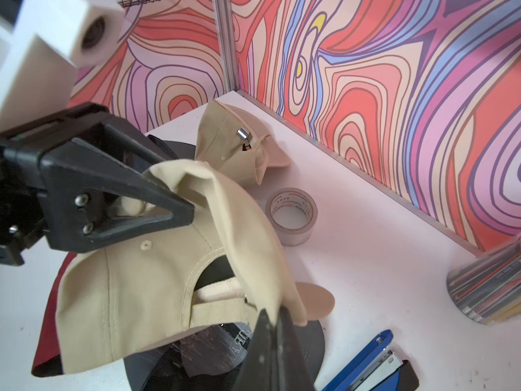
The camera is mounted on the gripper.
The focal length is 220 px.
The remaining forward travel before the fingers are even with the beige cap at <240, 165> is thirty-two centimetres.
To line up with the beige cap at <240, 165>, the gripper must shift left.
The Euclidean distance from the gripper fingertips to the tape roll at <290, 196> is thirty-six centimetres.
